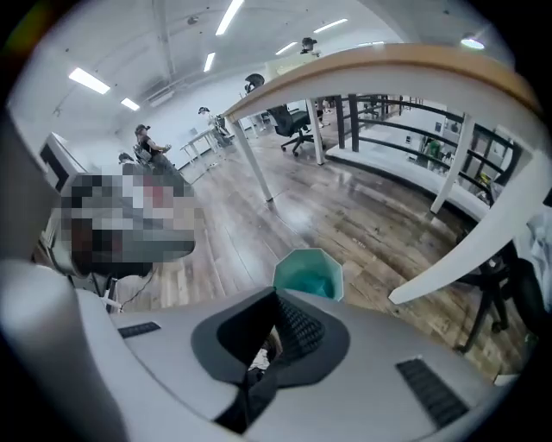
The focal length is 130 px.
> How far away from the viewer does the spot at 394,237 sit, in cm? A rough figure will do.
~55cm
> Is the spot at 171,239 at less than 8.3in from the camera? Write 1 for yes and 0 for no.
1
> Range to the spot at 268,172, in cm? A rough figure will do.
~149cm
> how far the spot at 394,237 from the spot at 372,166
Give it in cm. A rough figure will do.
~65cm
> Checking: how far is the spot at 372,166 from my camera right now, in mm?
~885mm
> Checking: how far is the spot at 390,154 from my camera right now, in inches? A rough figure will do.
~34in
